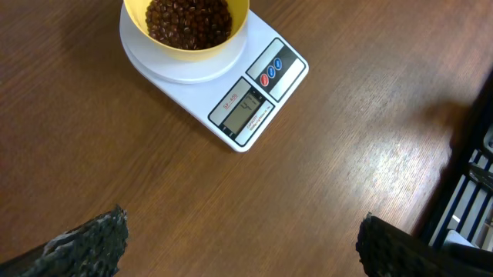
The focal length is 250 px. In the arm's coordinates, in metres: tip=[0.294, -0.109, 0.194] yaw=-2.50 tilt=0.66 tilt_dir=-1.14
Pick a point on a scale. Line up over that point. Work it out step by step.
Scale: at (233, 88)
Where the gripper would land: (217, 198)
Error right in the picture ≈ 0.014 m
Error up in the picture ≈ 0.129 m
Picture right, in the arm's axes = (cos(yaw), sin(yaw)) = (cos(-2.50), sin(-2.50)) = (-0.801, -0.598)
Picture up, in the arm's axes = (-sin(yaw), cos(yaw)) = (0.598, -0.801)
Move = error right × picture right + error up × picture up = 0.014 × (-0.801, -0.598) + 0.129 × (0.598, -0.801) = (0.066, -0.112) m
Target = tip + move = (0.294, -0.109) + (0.066, -0.112) = (0.360, -0.221) m
Length of the move = √(0.066² + (-0.112)²) = 0.130 m
Lined up to begin with (within 0.02 m)? 0.130 ≥ 0.02, so no
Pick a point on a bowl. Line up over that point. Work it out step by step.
Bowl: at (206, 53)
Where the gripper would land: (217, 198)
Error right in the picture ≈ -0.019 m
Error up in the picture ≈ 0.144 m
Picture right, in the arm's axes = (cos(yaw), sin(yaw)) = (cos(-2.50), sin(-2.50)) = (-0.801, -0.598)
Picture up, in the arm's axes = (-sin(yaw), cos(yaw)) = (0.598, -0.801)
Move = error right × picture right + error up × picture up = -0.019 × (-0.801, -0.598) + 0.144 × (0.598, -0.801) = (0.101, -0.104) m
Target = tip + move = (0.294, -0.109) + (0.101, -0.104) = (0.395, -0.213) m
Length of the move = √(0.101² + (-0.104)²) = 0.145 m
Lined up to begin with (within 0.02 m)? 0.145 ≥ 0.02, so no
